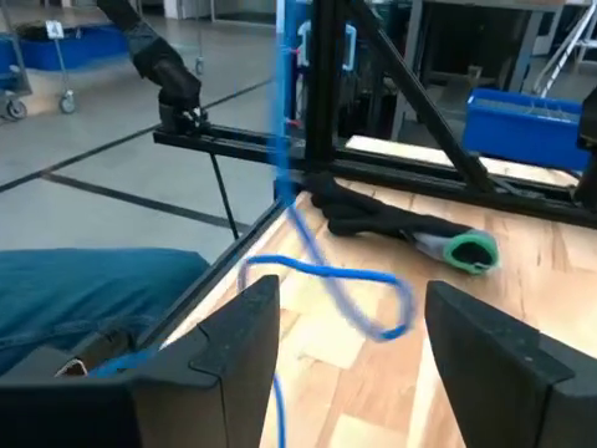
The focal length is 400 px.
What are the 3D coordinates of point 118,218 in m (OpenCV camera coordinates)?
(-0.820, -0.026, 1.878)

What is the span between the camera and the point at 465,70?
2974 millimetres

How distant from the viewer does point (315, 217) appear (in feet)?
1.540

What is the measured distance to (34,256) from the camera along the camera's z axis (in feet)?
1.892

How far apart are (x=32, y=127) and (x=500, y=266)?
3262mm

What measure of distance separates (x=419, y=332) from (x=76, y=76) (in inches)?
172.89

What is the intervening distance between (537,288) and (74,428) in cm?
41.6

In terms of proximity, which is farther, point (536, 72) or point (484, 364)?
point (536, 72)

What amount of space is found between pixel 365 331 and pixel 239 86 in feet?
12.592

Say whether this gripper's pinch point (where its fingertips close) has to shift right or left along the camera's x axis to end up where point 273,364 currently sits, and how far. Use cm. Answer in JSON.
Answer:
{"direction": "left", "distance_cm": 2.2}

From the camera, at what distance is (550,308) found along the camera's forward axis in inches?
13.60

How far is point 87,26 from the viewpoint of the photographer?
3.360m

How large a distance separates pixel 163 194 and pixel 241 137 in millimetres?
1550

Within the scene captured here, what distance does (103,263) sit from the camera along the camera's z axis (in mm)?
568

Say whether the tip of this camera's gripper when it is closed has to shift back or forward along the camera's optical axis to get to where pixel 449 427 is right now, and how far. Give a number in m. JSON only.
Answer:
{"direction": "forward", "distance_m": 0.141}

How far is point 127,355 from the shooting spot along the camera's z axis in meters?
0.277

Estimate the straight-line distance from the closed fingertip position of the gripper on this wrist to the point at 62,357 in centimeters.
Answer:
19.4

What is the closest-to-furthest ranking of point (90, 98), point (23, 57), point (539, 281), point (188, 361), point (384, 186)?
point (188, 361) < point (539, 281) < point (384, 186) < point (23, 57) < point (90, 98)

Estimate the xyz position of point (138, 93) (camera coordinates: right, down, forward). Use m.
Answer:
(-1.415, -1.155, 3.638)

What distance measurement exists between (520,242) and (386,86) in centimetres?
223.3

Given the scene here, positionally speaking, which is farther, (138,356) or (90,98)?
(90,98)

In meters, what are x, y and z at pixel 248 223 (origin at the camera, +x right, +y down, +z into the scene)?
(-0.228, -0.003, 1.862)

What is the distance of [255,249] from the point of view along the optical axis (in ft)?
1.350

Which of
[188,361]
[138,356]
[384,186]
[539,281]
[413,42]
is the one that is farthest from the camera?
[413,42]

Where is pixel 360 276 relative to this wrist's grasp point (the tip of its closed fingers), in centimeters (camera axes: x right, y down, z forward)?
(4.2, 3.0, 26.7)

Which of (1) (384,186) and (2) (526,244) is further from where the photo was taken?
(1) (384,186)

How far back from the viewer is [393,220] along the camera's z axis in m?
0.413
